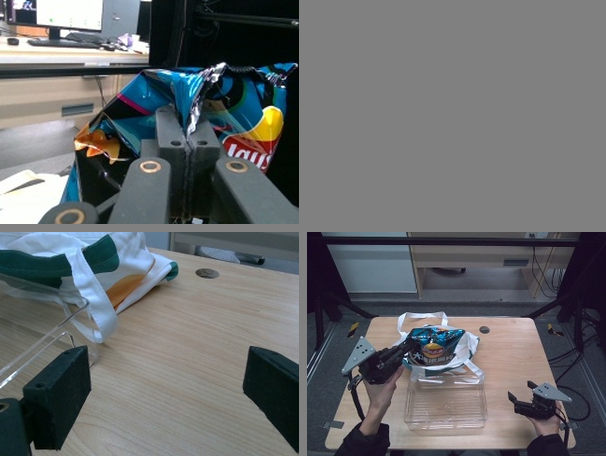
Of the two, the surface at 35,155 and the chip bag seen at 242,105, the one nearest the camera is the chip bag seen at 242,105.
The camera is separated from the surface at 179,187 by 3.3 inches.
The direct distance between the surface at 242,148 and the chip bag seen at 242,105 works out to 0.9 inches.
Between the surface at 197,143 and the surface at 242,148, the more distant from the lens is the surface at 242,148.
